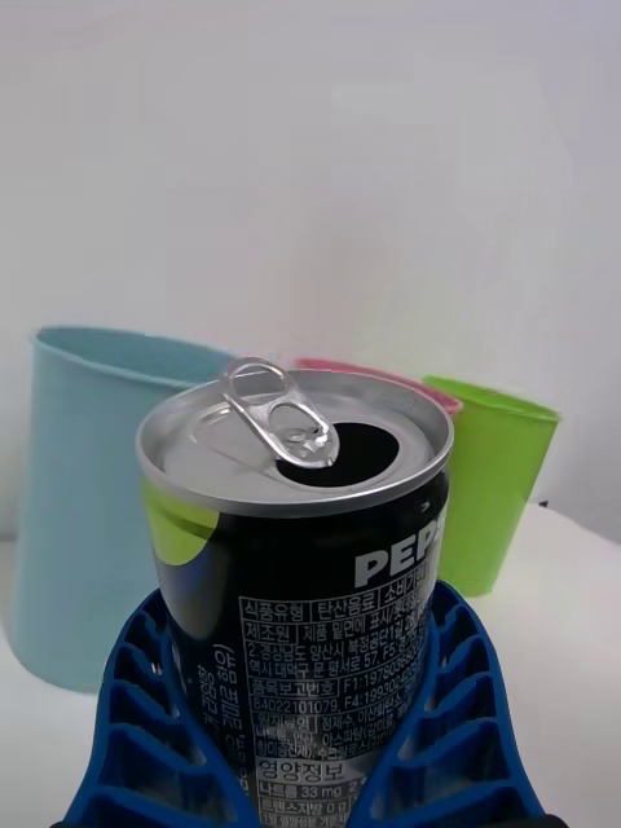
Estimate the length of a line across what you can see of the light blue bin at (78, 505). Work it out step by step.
Actual span ~ 25.7 cm
Edge pixels: (29, 670), (136, 334)
Span in pixels = sqrt((136 - 29)**2 + (670 - 334)**2) = 353 px
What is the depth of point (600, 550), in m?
0.832
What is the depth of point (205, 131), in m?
0.454
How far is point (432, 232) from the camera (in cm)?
61.9
